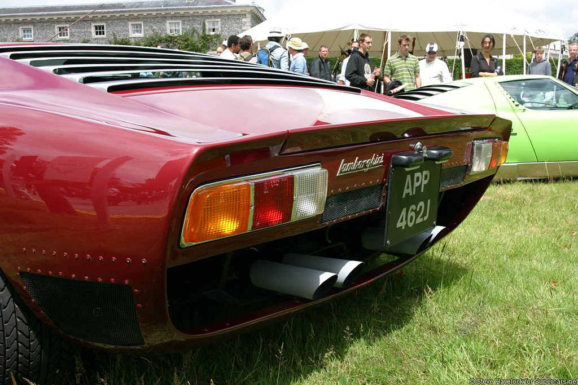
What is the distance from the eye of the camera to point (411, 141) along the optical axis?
69.0 inches

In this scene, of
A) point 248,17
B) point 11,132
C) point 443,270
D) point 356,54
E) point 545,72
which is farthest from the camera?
point 248,17

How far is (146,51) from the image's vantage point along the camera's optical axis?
2.38 metres

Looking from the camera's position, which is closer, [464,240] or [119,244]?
[119,244]

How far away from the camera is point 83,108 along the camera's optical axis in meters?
1.43

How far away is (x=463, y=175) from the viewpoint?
213 cm

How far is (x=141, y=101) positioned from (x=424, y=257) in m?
1.89

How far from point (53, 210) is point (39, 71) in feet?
2.18

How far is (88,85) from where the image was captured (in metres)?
1.59

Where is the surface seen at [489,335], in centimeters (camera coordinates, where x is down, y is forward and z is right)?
(54, 197, 76)

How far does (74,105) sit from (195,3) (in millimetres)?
49267

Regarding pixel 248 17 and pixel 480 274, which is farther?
pixel 248 17

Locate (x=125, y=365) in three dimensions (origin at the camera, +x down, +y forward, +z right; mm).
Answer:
(600, 1806, -568)

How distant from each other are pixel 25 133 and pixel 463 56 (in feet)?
40.2

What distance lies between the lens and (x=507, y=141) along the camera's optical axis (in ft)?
7.61

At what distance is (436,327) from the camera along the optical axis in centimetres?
209

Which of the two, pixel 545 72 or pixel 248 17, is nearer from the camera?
pixel 545 72

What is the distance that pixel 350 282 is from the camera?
68.2 inches

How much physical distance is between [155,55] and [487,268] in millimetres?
1955

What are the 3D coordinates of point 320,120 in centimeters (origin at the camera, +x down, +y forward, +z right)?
(-22, 162, 10)

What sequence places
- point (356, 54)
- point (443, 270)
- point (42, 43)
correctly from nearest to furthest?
point (42, 43) → point (443, 270) → point (356, 54)

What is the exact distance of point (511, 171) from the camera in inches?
197

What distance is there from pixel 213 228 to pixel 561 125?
470 cm
